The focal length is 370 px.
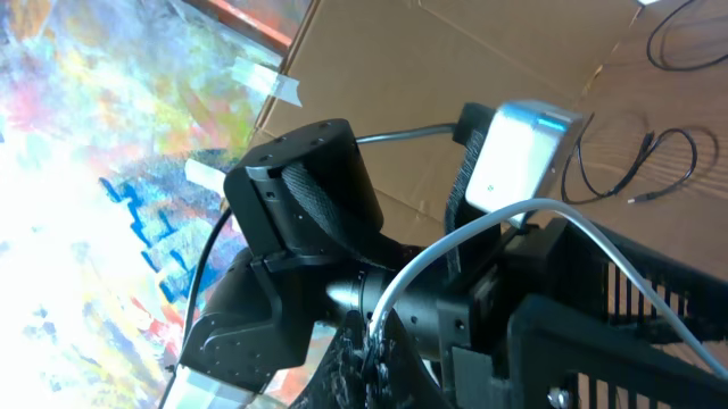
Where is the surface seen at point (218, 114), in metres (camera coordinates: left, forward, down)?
(0.313, 0.813, -0.195)

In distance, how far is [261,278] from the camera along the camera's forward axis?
0.198 meters

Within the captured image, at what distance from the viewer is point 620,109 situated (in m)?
0.670

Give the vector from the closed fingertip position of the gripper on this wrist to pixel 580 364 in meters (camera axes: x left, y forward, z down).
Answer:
(-0.061, 0.006, 0.010)

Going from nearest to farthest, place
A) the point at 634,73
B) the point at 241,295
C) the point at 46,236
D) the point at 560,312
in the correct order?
the point at 560,312
the point at 241,295
the point at 634,73
the point at 46,236

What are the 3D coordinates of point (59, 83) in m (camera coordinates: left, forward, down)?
(0.651, 0.790, -0.258)

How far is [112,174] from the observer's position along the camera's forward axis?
84.0cm

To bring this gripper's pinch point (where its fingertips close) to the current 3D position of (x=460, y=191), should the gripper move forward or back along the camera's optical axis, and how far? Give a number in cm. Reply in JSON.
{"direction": "forward", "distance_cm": 5.1}

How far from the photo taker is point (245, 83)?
0.797 metres

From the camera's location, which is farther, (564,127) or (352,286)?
(352,286)

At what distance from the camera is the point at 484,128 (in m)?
0.138

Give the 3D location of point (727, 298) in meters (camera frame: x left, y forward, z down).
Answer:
(-0.151, 0.151, 0.039)

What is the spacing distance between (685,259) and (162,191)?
0.952 metres

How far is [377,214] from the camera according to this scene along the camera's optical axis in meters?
0.196

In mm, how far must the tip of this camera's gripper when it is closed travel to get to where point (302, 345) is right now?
123

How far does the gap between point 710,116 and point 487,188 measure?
57.2cm

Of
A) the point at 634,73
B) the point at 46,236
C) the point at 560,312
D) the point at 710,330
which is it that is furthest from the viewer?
the point at 46,236

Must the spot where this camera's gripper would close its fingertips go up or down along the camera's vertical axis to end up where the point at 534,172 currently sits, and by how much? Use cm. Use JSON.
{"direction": "up", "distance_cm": 4.5}

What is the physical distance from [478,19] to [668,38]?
33.1 centimetres

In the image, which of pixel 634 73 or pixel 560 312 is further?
pixel 634 73

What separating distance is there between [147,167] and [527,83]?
86.8 cm

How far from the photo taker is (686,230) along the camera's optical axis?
456mm

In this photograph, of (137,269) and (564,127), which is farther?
(137,269)

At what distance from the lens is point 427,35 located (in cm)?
76.8

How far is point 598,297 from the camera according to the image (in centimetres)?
17.9

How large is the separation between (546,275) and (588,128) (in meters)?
0.714

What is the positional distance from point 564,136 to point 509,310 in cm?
7.2
